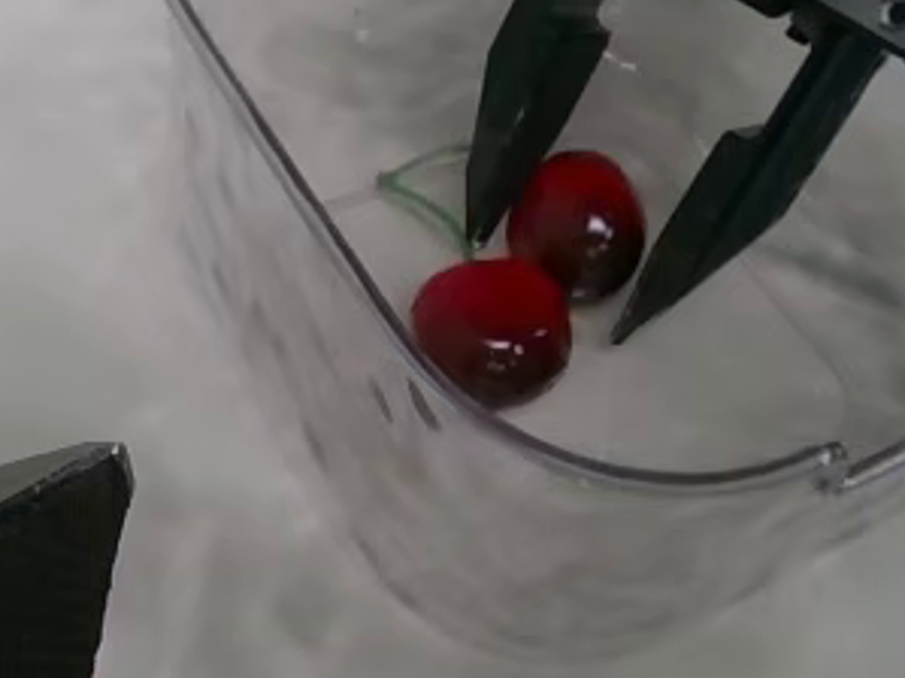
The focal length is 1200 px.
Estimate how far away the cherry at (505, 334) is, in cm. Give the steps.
Real size ≈ 3.0 cm
Edges: (443, 272), (553, 382)
Size in the image = √((553 - 443)² + (382 - 272)²) = 156 px
Depth = focal length × real size / size in the image = 1200 × 3.0 / 156 = 23.1 cm
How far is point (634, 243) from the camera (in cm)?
25.0
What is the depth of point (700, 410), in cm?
24.4
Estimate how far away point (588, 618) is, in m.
0.215
